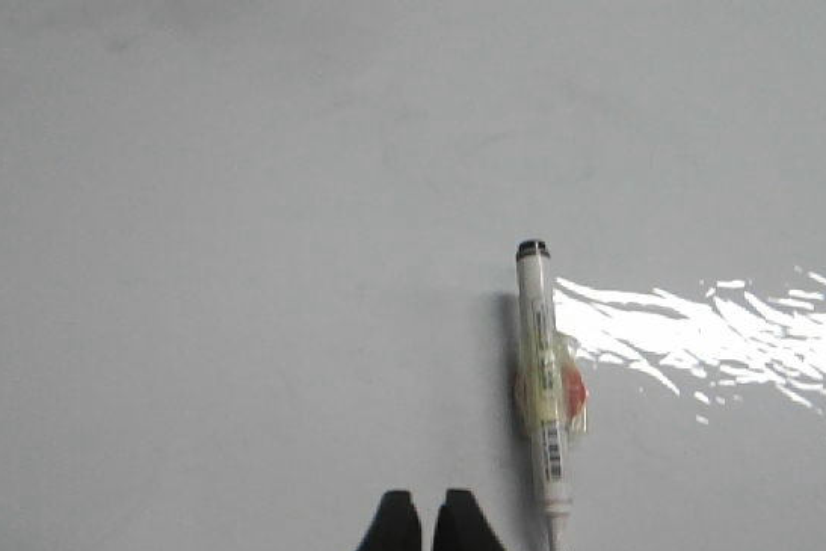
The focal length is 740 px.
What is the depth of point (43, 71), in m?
0.394
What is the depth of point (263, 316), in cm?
34.0
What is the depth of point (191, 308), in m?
0.340
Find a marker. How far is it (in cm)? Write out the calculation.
Pixel: (545, 403)
Endpoints: (524, 410), (566, 406)
Apparent size = sqrt((566 - 524)**2 + (410 - 406)**2) = 42 px
True size ~ 1.7 cm
Distance from the camera = focal length * true size / apparent size = 740 * 1.7 / 42 = 30.0 cm
